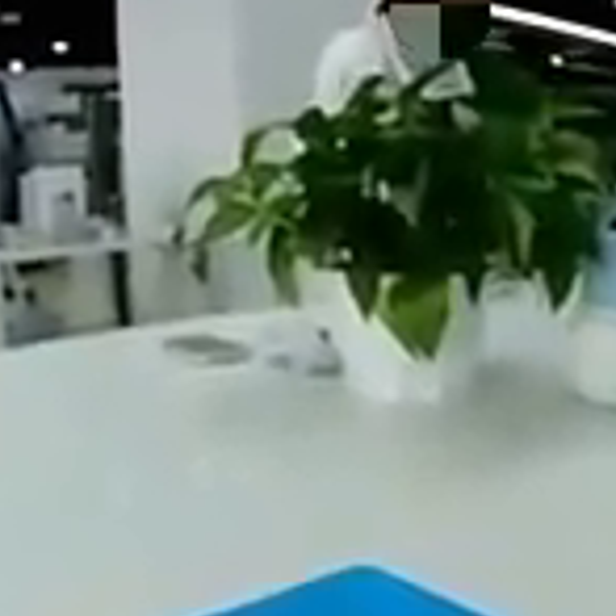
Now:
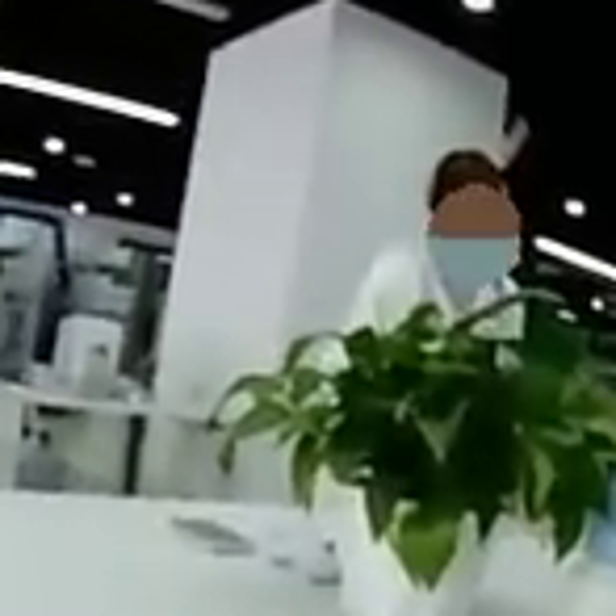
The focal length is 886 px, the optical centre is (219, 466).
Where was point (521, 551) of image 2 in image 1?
[516, 306]
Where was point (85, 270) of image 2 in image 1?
[35, 123]
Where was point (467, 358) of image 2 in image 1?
[422, 121]
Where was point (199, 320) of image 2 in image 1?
[157, 146]
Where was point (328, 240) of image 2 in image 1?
[268, 41]
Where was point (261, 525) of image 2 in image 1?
[255, 330]
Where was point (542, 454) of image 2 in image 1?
[519, 204]
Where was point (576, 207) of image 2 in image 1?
out of view
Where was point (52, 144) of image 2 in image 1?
out of view
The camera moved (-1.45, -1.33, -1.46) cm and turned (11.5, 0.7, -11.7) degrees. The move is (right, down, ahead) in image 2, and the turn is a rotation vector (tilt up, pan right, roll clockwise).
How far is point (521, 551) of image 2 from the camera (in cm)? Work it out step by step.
In image 1: (516, 306)
Lens distortion: too large to triangulate
Estimated depth ≈ 134.2 cm
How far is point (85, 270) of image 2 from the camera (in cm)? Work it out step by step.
In image 1: (35, 123)
Lens distortion: too large to triangulate
Estimated depth ≈ 504.9 cm
